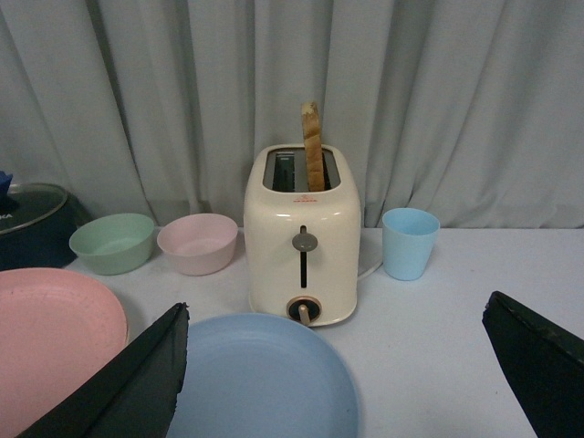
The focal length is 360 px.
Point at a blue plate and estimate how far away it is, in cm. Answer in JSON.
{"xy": [265, 376], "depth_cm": 37.1}
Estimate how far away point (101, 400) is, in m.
0.069
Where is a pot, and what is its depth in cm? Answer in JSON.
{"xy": [37, 214], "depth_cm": 50.0}
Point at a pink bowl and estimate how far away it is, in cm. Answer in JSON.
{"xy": [197, 242], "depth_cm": 58.9}
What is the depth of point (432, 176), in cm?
55.2
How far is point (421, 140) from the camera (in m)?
0.519
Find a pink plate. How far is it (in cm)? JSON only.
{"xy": [64, 324], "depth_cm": 43.5}
